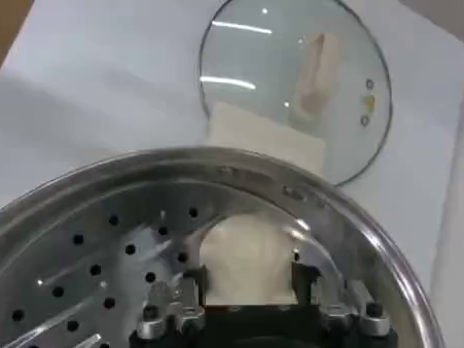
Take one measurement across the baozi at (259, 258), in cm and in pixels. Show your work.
Actual size ≈ 5.5 cm
Edge pixels: (199, 260), (292, 258)
Apparent size = √((292 - 199)² + (260 - 258)²) = 93 px
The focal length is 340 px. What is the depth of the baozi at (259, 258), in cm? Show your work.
Distance = focal length · actual size / apparent size = 340 · 5.5 / 93 = 20.1 cm
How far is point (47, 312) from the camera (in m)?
0.204
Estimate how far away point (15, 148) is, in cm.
34.6
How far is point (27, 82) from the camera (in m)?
0.358
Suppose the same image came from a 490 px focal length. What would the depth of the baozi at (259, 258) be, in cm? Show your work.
Distance = focal length · actual size / apparent size = 490 · 5.5 / 93 = 29.0 cm
